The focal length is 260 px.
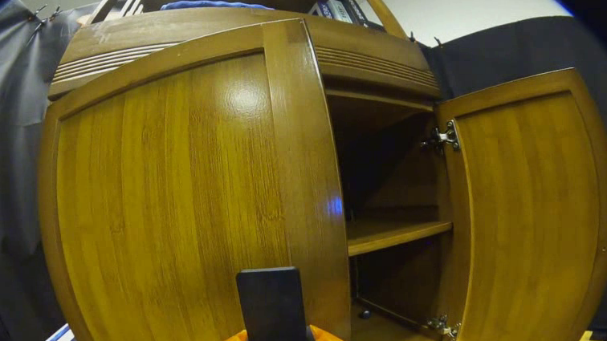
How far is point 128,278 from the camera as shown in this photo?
0.13m

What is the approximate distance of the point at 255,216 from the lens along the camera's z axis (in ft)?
0.50

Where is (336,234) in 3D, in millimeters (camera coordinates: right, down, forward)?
(21, 43, 148)

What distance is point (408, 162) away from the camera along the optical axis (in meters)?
0.47

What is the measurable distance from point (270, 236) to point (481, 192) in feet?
1.10

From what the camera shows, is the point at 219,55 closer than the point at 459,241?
Yes

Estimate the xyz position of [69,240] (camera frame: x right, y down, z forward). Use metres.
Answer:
(-0.170, 0.049, 0.122)

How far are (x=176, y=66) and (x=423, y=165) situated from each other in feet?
1.38

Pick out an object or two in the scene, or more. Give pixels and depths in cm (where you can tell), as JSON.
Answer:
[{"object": "shelf", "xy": [396, 234]}, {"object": "dark handle", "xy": [271, 337], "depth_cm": 9.5}]

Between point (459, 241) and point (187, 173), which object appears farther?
point (459, 241)

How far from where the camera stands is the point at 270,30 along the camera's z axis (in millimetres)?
165

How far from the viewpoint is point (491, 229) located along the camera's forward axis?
0.975 feet

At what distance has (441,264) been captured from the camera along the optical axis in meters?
0.38

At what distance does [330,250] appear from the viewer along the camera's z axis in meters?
0.15

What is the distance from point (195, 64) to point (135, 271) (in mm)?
173

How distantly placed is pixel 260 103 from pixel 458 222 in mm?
364

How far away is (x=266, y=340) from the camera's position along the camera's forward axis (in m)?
0.09

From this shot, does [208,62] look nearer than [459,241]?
Yes
